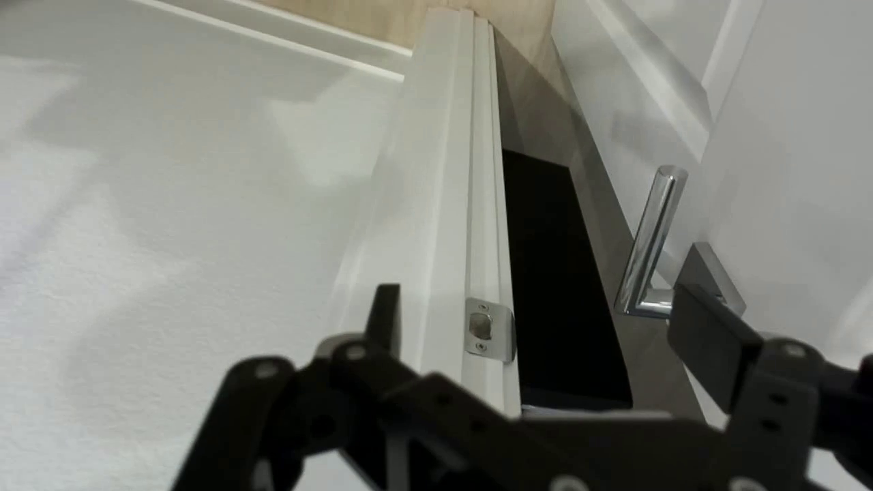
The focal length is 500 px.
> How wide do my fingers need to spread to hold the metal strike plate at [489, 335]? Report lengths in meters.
0.038 meters
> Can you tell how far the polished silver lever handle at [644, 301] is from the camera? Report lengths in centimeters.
35.4 centimeters
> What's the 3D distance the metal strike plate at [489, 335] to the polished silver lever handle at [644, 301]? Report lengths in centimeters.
11.2 centimeters
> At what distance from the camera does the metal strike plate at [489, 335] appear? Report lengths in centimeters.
35.8 centimeters
